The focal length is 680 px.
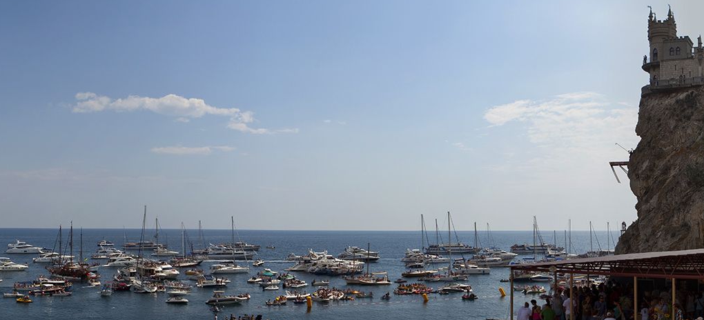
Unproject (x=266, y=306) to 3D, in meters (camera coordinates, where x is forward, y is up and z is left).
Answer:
(69.06, -15.29, 9.06)

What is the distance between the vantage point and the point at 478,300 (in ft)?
259

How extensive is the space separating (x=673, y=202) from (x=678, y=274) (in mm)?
31002

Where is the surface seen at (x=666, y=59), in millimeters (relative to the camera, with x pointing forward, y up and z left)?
(56837, 7332, -23265)

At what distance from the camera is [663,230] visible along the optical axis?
157ft

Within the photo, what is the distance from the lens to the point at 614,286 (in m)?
23.8

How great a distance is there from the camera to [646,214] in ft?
165

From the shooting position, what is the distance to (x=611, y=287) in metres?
23.5

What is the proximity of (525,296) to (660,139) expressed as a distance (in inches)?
1314

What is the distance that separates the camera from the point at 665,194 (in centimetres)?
4887

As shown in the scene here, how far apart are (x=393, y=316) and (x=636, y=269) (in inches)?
1748

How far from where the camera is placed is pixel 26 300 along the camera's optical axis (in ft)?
212

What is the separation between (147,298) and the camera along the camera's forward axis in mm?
71958

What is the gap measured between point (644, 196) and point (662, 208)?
2906mm

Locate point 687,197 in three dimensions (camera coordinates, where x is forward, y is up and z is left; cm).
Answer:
(4708, -261, -2090)

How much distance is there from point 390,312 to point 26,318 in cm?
3378

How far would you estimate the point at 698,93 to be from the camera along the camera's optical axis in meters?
49.6

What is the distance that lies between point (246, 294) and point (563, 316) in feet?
196
